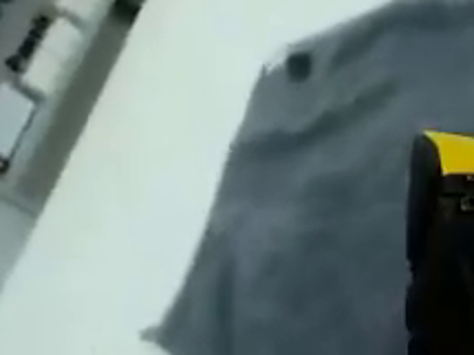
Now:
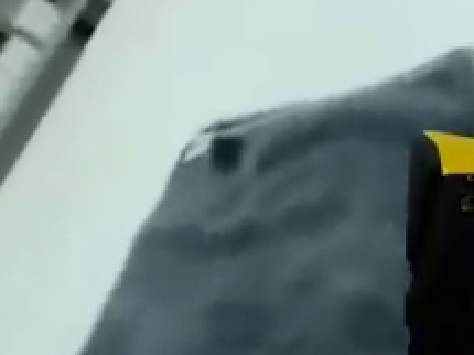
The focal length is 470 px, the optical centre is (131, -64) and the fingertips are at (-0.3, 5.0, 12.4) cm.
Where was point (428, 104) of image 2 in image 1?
out of view
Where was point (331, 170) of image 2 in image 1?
[389, 57]
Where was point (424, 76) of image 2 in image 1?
out of view
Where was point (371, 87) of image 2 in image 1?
out of view
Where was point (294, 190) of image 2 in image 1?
[361, 82]
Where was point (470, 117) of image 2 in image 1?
out of view
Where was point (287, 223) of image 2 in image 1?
[361, 105]
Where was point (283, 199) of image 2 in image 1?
[353, 91]
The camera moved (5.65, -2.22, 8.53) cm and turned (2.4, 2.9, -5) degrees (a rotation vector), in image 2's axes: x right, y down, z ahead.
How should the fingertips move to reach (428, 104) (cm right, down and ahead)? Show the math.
Same point in image 1: out of view, so can't triangulate
Estimated depth ≈ 22.9 cm
Right of the camera ≈ 18.0 cm
Down from the camera ≈ 10.2 cm
Offset = (right, down, depth) - fingertips = (18.0, 10.2, 22.9) - (-0.3, 5.0, 12.4) = (18.3, 5.2, 10.5) cm
Between the fingers? no
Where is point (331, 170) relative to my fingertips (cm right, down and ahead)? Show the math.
Same point in image 1: (389, 57)
Lens distortion: too large to triangulate
Estimated depth ≈ 26.8 cm
Right of the camera ≈ 13.6 cm
Down from the camera ≈ 15.9 cm
Offset = (right, down, depth) - fingertips = (13.6, 15.9, 26.8) - (-0.3, 5.0, 12.4) = (13.9, 10.9, 14.4) cm
Between the fingers? no
